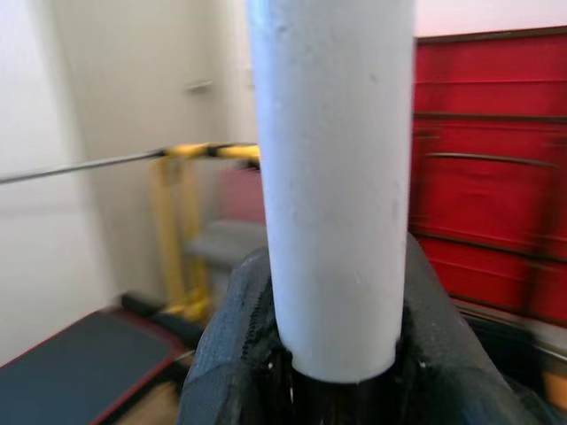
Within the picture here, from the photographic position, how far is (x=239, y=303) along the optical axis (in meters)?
0.07

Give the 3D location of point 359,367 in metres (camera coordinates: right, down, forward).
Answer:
(0.013, 0.027, 0.061)

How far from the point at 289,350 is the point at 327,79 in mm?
44

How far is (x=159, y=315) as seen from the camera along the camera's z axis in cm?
87.6

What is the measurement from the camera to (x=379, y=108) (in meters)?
0.05

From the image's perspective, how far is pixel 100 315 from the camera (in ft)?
2.91

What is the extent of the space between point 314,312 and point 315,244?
11 mm

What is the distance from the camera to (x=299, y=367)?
61mm

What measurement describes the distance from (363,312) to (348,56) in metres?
0.04

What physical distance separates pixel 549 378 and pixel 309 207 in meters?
1.07

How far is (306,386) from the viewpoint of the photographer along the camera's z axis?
62mm

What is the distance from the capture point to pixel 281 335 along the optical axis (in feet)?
0.20

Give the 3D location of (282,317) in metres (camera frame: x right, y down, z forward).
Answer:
(0.000, 0.018, 0.061)

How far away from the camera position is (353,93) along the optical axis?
0.170ft

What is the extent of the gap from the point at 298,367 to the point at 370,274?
0.068ft

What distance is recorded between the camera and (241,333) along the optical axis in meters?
0.06

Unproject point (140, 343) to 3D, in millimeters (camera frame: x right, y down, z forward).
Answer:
(-324, 306, 813)
